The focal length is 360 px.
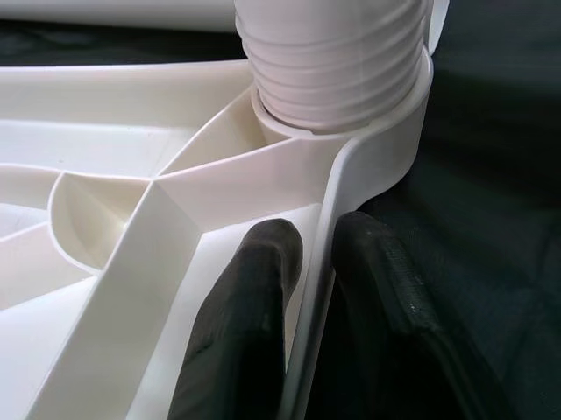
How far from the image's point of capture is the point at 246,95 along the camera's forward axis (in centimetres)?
14.0

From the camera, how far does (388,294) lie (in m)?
0.06

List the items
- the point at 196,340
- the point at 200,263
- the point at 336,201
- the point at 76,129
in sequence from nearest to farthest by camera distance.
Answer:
the point at 196,340 < the point at 336,201 < the point at 200,263 < the point at 76,129

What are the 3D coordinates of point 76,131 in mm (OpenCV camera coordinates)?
(-125, -47, 216)

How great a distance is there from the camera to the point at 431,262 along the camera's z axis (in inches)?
4.45

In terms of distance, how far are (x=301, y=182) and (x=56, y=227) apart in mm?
93

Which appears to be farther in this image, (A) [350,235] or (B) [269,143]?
(B) [269,143]

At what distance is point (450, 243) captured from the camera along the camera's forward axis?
0.376ft

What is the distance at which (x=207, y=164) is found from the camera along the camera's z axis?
0.12 meters

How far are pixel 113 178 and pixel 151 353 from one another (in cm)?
6.8

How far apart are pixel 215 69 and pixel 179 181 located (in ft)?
0.19

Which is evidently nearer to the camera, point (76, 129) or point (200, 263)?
point (200, 263)

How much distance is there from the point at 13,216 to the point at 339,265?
182mm

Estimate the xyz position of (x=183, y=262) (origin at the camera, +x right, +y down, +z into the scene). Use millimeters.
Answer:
(-39, 21, 142)

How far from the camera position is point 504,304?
10.0 cm

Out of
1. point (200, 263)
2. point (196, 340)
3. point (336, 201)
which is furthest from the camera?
point (200, 263)

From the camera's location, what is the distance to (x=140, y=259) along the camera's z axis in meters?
0.12

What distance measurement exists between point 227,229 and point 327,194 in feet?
0.20

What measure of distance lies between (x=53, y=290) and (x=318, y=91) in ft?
0.46

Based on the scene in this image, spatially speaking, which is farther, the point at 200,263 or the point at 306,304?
the point at 200,263

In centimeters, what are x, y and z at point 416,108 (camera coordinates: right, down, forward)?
(4.0, -3.0, 10.7)

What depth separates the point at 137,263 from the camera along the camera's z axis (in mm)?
122

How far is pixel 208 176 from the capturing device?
126mm
